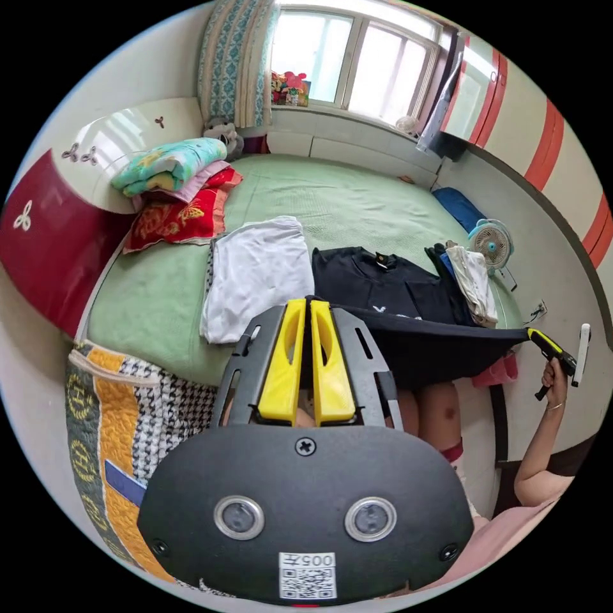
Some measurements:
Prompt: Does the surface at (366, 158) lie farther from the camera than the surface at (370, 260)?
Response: Yes.

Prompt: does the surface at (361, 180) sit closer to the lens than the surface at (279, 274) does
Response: No.

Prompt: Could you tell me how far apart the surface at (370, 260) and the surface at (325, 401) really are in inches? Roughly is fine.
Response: Measured point to point, the surface at (370, 260) and the surface at (325, 401) are 22 inches apart.

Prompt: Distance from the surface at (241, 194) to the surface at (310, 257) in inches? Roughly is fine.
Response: The vector from the surface at (310, 257) to the surface at (241, 194) has a length of 21 inches.

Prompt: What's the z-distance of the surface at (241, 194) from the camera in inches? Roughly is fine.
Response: The depth of the surface at (241, 194) is 27 inches.

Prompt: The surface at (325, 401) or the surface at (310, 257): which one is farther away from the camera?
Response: Checking the surface at (325, 401) against the surface at (310, 257), the farther from the camera turns out to be the surface at (310, 257).

